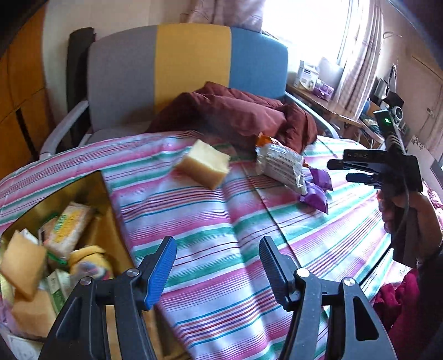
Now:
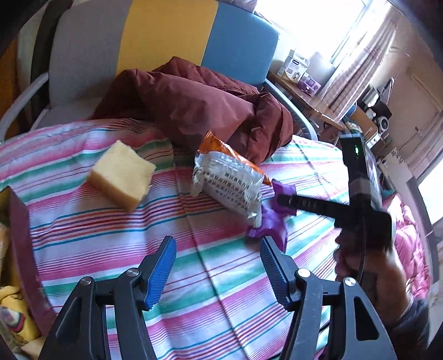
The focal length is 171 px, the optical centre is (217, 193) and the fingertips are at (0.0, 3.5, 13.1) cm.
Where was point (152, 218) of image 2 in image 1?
[231, 192]
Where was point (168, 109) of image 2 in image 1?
[228, 120]
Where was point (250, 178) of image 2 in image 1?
[294, 158]
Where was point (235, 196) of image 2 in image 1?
[287, 171]
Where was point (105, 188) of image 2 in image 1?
[197, 171]
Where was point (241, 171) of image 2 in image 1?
[288, 154]
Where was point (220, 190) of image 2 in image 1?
[277, 167]
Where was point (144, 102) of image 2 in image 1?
[204, 117]
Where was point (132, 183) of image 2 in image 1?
[219, 166]
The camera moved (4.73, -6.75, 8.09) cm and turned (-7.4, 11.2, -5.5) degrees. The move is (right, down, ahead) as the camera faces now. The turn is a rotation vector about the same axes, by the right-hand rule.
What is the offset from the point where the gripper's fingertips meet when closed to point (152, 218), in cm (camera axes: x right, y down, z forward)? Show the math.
Same point in image 1: (231, 192)
Lens distortion: small
Corrected for the turn = (231, 192) rotated by (7.4, -11.2, 5.5) degrees = (199, 169)
Shift in y = 169 - 218 = -49 px
Pixels from centre = 169 - 193 = -24 px
Depth = (focal length * move down - pixels from centre * move ahead) / shift = (171 * (-6.75) - (-24) * 8.09) / (-49) = (-1154.25 - (-194.16)) / (-49) = -960.09 / (-49) = 19.6 cm
Right of the camera ≈ -7.9 cm
Down from the camera ≈ 3.0 cm
Offset = (right, down, depth) - fingertips = (-7.9, 3.0, 19.6) - (0.0, 3.5, 13.1) = (-7.9, -0.5, 6.5) cm
Between the fingers? no
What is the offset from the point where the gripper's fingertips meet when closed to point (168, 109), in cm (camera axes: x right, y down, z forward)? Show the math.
Same point in image 1: (228, 120)
Lens distortion: too large to triangulate
Estimated depth ≈ 22.2 cm
Right of the camera ≈ -7.2 cm
Down from the camera ≈ -12.3 cm
Offset = (right, down, depth) - fingertips = (-7.2, -12.3, 22.2) - (0.0, 3.5, 13.1) = (-7.2, -15.8, 9.1) cm
Between the fingers? no
